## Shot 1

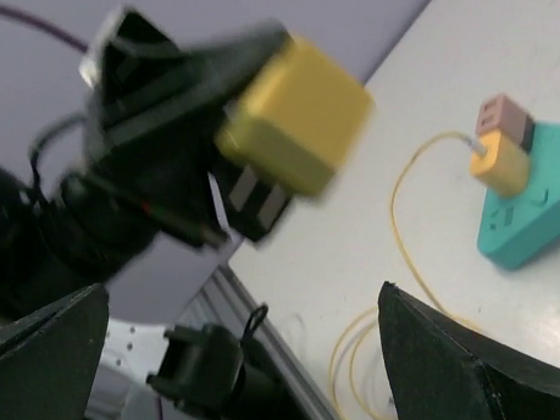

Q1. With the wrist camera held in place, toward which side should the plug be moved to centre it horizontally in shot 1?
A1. Left.

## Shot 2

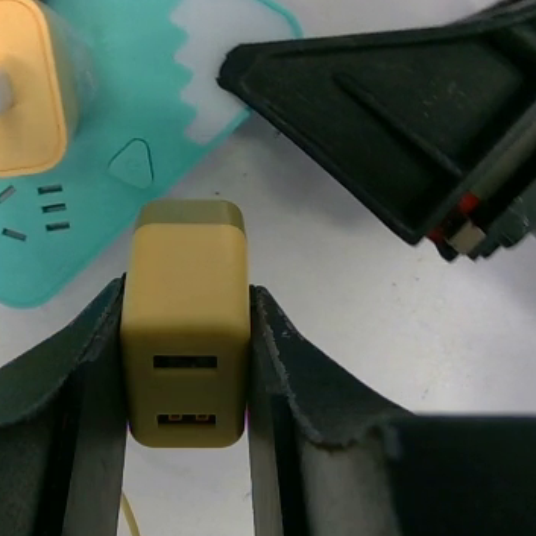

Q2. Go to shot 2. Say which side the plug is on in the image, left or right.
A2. Left.

